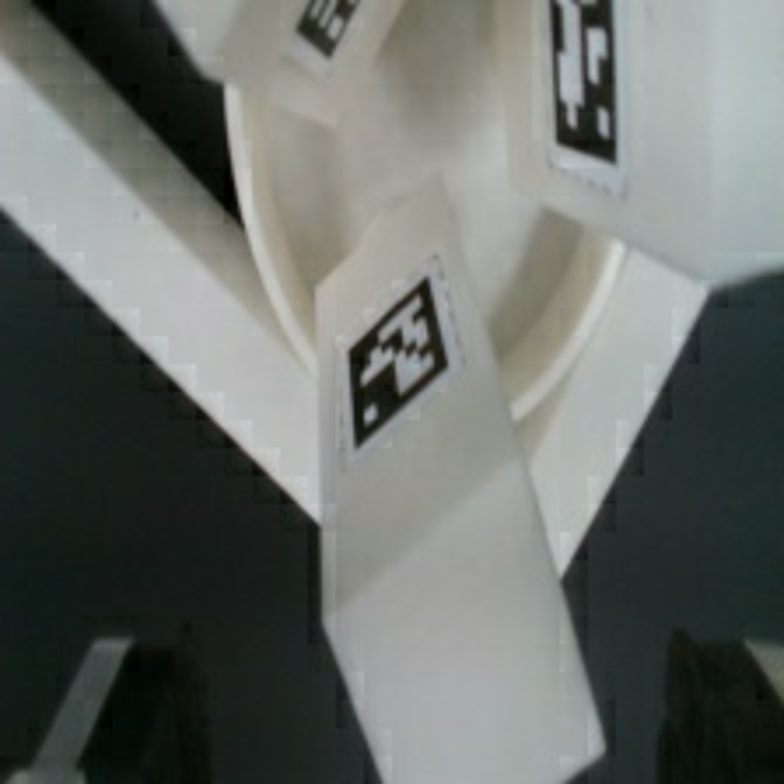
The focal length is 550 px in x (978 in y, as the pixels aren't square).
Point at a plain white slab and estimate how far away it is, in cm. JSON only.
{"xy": [446, 617], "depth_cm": 9.0}
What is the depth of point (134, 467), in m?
0.186
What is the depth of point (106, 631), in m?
0.200
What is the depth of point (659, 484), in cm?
18.9
